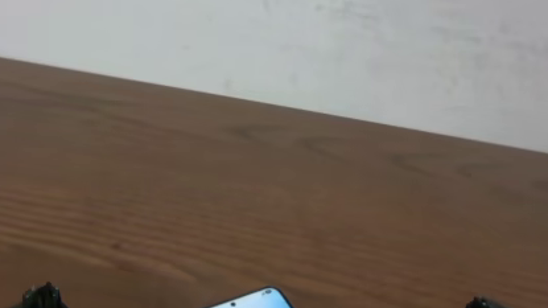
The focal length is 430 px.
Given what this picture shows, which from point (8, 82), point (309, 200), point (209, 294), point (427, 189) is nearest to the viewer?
point (209, 294)

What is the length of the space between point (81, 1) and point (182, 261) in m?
0.401

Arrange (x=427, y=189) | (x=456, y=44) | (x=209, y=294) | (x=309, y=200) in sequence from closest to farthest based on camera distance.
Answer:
(x=209, y=294)
(x=309, y=200)
(x=427, y=189)
(x=456, y=44)

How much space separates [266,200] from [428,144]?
0.953ft

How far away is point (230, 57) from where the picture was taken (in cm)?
58.6

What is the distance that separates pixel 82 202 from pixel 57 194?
2.4cm

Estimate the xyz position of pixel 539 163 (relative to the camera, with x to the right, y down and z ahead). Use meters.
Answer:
(0.375, 0.013, 0.611)

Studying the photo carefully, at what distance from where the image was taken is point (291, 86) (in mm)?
605

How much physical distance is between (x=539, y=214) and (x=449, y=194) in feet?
0.340

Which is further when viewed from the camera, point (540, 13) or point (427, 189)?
point (540, 13)

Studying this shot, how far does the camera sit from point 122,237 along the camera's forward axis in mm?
337

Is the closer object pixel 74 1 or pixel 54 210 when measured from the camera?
pixel 54 210

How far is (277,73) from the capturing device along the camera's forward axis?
59.6 centimetres

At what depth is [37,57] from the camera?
1.942ft

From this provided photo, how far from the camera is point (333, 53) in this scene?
0.582m

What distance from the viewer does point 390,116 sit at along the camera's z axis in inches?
24.61

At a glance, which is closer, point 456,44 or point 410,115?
point 456,44

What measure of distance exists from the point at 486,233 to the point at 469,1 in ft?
0.967

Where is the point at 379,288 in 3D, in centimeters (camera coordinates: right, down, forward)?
(8.4, 10.8, 34.0)

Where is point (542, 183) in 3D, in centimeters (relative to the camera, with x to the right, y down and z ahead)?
(34.7, 3.8, 55.9)

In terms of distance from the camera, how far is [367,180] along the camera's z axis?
482 mm

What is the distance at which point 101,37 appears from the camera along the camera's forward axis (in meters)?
0.576

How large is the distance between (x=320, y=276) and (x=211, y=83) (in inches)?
13.88
